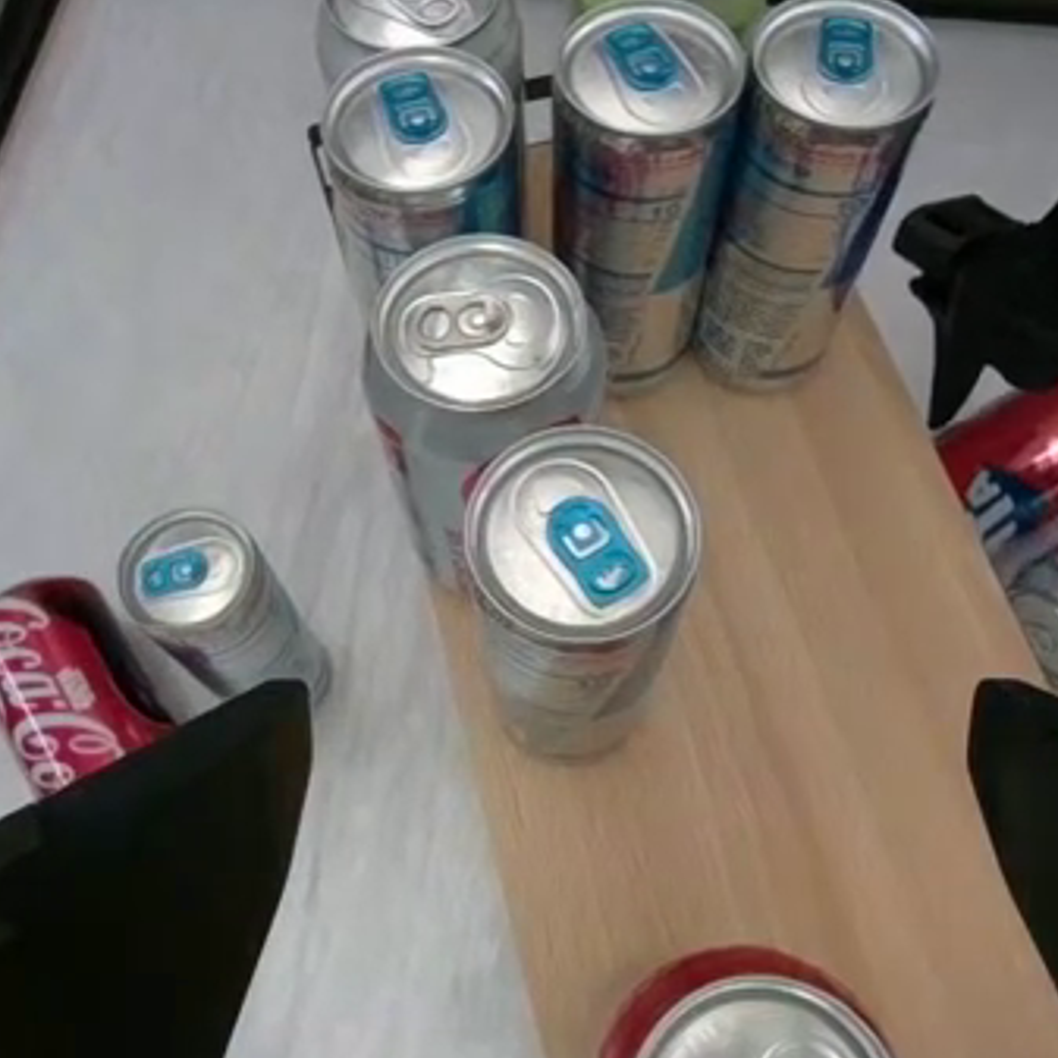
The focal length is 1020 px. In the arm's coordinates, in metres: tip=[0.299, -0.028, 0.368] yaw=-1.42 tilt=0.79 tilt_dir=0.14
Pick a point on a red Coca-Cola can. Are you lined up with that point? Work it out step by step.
Red Coca-Cola can: at (39, 660)
Spot straight below the gripper: (563, 919)
Offset right in the picture ≈ -0.220 m
Offset up in the picture ≈ 0.111 m
Picture right, in the arm's axes = (cos(yaw), sin(yaw)) = (cos(-1.42), sin(-1.42)) = (0.150, -0.989)
Picture up, in the arm's axes = (-sin(yaw), cos(yaw)) = (0.989, 0.150)
Move = offset right × picture right + offset up × picture up = -0.220 × (0.150, -0.989) + 0.111 × (0.989, 0.150) = (0.077, 0.234) m
New position = tip + move = (0.299, -0.028) + (0.077, 0.234) = (0.376, 0.206) m
Distance to move = √(0.077² + 0.234²) = 0.246 m
Lined up (within 0.02 m)? 0.246 ≥ 0.02, so no
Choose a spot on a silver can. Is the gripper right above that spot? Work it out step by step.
Silver can: at (202, 598)
Spot straight below the gripper: (563, 919)
Offset right in the picture ≈ -0.131 m
Offset up in the picture ≈ 0.113 m
Picture right, in the arm's axes = (cos(yaw), sin(yaw)) = (cos(-1.42), sin(-1.42)) = (0.150, -0.989)
Picture up, in the arm's axes = (-sin(yaw), cos(yaw)) = (0.989, 0.150)
Move = offset right × picture right + offset up × picture up = -0.131 × (0.150, -0.989) + 0.113 × (0.989, 0.150) = (0.092, 0.147) m
New position = tip + move = (0.299, -0.028) + (0.092, 0.147) = (0.391, 0.119) m
Distance to move = √(0.092² + 0.147²) = 0.173 m
Lined up (within 0.02 m)? 0.173 ≥ 0.02, so no
